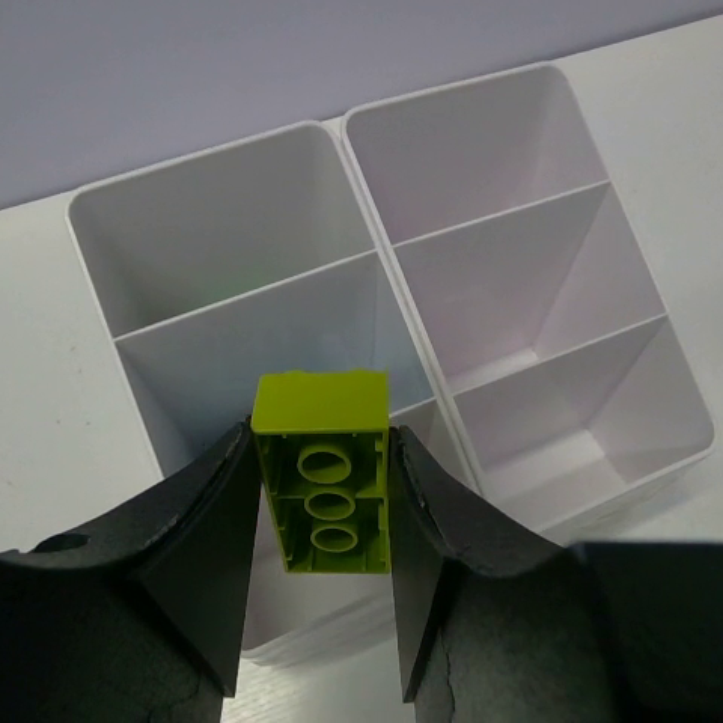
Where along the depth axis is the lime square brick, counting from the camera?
13.0 centimetres.
